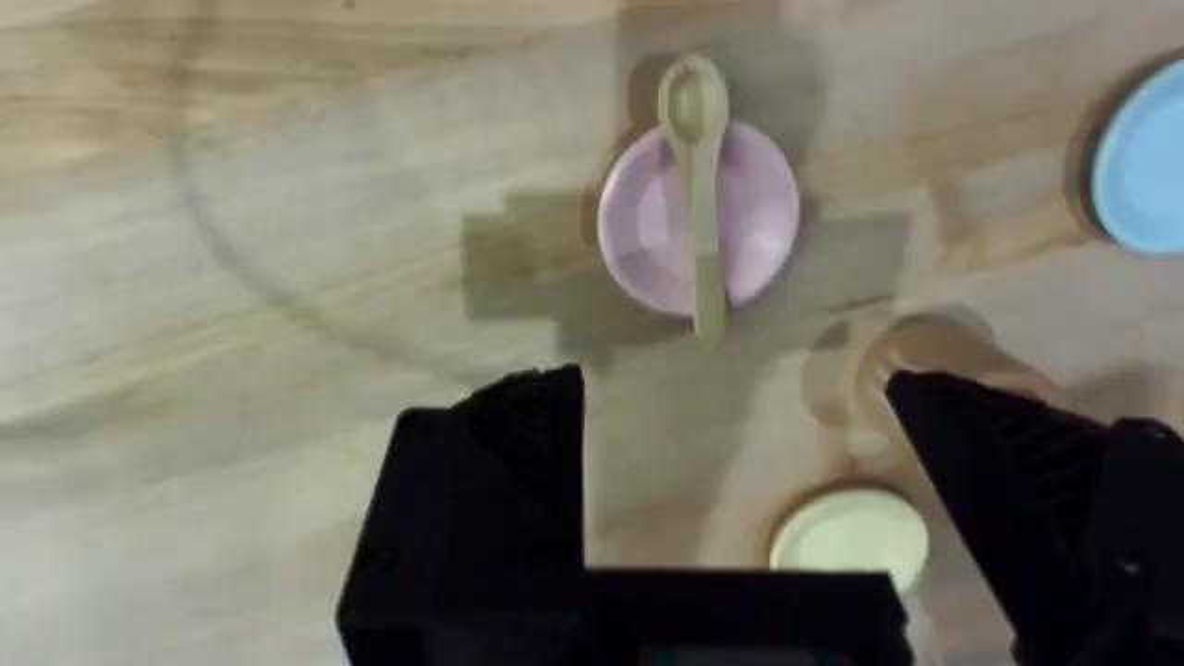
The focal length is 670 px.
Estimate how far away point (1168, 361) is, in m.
0.317
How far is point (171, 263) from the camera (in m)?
0.267
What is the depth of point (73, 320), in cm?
27.3
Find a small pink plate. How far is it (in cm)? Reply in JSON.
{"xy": [646, 234], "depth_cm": 27.0}
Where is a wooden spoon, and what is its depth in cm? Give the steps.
Location: (698, 185)
Endpoints: (693, 54), (693, 324)
Size in the image = 324 - 54 = 270 px
Physical size ~ 10.3 cm
Distance = focal length * physical size / size in the image = 670 * 10.3 / 270 = 25.6 cm
